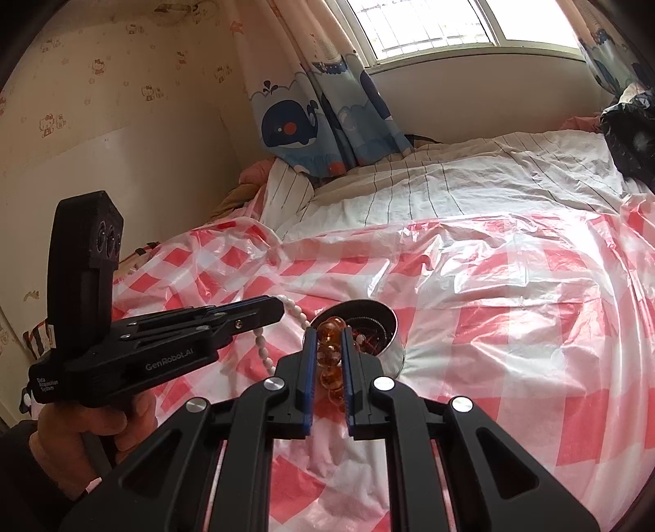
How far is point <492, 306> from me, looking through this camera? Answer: Looks like 22.0 cm.
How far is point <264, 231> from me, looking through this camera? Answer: Looks like 62.5 cm.
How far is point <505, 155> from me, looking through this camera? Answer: Looks like 54.5 cm.
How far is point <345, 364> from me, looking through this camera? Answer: Looks like 9.1 cm.
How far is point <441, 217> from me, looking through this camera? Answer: Looks like 45.1 cm.
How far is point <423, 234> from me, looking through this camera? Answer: Looks like 38.0 cm.
